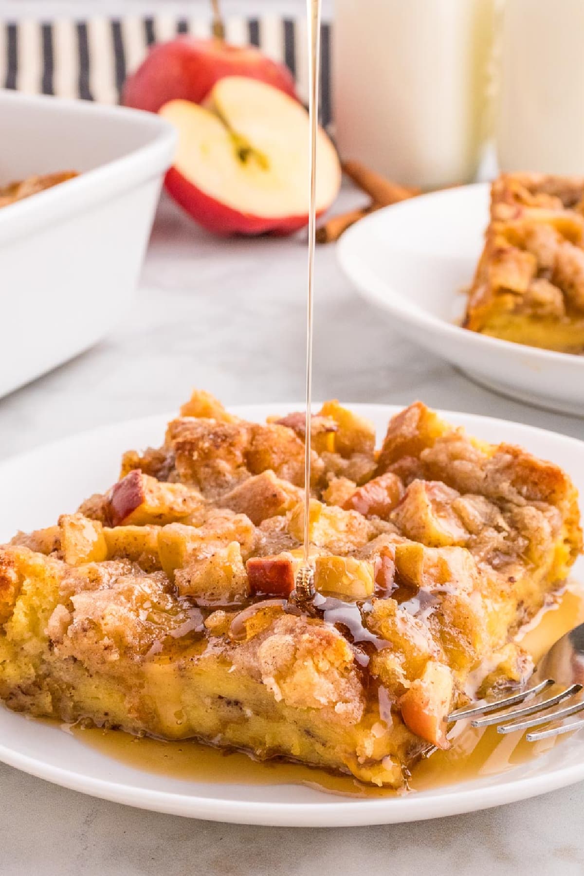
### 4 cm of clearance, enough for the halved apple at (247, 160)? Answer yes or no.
No.

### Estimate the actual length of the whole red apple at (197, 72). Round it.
Roughly 7 cm at its longest.

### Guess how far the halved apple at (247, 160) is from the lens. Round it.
Depth: 74 cm.

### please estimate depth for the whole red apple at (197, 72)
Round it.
Close to 77 cm.

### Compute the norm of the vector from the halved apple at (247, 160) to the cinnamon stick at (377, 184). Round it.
I get 6 cm.

